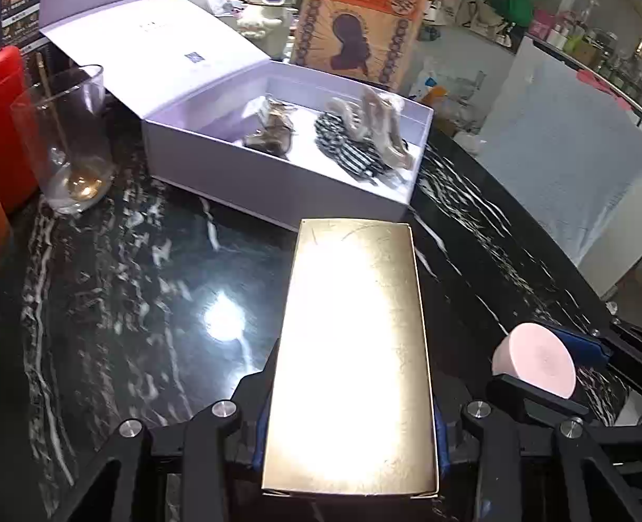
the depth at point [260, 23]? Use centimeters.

43.7cm

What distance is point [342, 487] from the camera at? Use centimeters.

6.1cm

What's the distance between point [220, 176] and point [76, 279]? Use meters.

0.135m

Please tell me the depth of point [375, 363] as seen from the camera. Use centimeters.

8.4cm

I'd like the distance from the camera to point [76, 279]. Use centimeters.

18.3cm

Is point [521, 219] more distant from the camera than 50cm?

nope

